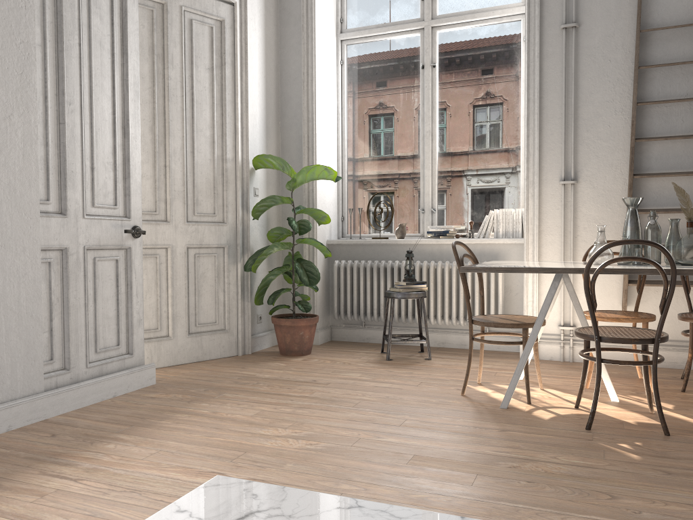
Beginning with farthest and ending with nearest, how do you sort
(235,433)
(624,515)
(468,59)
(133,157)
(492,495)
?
(468,59), (133,157), (235,433), (492,495), (624,515)

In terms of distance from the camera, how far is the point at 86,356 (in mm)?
3430

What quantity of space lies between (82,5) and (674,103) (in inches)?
155

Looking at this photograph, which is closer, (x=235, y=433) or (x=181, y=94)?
(x=235, y=433)

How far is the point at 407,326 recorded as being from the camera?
5.35 m

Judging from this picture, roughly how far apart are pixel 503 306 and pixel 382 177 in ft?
5.45

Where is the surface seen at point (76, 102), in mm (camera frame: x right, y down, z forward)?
(-1508, -906, 3347)

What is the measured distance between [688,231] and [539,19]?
2.17 meters

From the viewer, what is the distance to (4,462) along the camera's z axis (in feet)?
8.23

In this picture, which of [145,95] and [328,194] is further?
[328,194]

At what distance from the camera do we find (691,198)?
423 cm

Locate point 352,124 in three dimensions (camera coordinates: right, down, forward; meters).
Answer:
(0.05, -1.35, 5.73)

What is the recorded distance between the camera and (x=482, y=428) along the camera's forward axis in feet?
9.63

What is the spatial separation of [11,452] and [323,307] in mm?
3159

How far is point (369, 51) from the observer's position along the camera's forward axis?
5.64m

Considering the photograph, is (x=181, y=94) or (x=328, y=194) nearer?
(x=181, y=94)

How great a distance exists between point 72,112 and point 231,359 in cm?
219

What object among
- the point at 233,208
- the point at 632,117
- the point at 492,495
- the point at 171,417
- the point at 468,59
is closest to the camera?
the point at 492,495

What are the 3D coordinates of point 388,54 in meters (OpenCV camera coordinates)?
(0.39, -1.96, 5.58)

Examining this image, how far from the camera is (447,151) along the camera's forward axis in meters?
5.39

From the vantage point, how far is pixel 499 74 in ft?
17.0

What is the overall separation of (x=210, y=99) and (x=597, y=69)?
293 centimetres

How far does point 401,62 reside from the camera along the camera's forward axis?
218 inches
